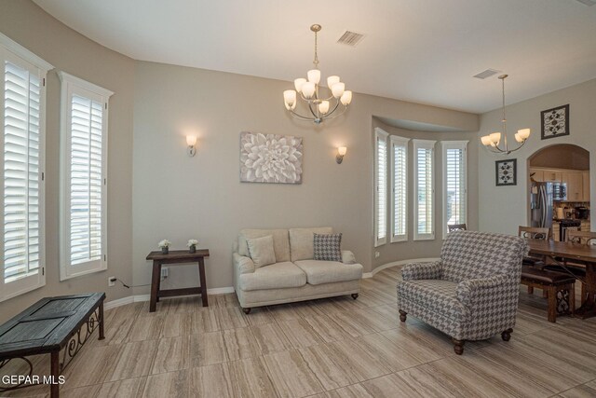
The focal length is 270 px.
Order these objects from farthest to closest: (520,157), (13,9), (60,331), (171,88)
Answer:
(520,157), (171,88), (13,9), (60,331)

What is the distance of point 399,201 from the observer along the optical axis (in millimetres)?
5832

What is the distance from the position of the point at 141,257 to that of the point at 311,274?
7.85ft

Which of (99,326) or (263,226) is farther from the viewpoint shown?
(263,226)

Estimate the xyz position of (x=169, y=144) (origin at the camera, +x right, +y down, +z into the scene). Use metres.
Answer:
(-1.84, -0.78, 3.91)

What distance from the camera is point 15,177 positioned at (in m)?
2.46

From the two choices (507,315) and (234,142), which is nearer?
(507,315)

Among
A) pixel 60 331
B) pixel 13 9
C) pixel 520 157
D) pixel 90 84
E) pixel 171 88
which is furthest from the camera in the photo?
pixel 520 157

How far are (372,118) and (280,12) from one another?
286cm

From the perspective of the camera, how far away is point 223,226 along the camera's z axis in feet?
13.5

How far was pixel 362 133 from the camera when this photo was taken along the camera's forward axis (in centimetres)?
494

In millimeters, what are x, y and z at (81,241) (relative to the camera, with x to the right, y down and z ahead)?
(-2540, 502, 3191)

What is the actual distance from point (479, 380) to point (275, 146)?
3.61 m

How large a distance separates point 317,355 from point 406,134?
5.09 metres

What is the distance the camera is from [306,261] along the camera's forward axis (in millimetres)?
3965

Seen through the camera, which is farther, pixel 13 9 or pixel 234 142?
pixel 234 142

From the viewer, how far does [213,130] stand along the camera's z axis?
408 centimetres

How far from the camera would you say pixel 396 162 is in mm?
5836

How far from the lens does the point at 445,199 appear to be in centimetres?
616

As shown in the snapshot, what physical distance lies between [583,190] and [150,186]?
10.6 metres

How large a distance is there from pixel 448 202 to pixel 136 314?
246 inches

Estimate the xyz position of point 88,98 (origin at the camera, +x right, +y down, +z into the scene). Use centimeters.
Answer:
(-251, -120, 326)

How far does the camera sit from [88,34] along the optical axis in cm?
324
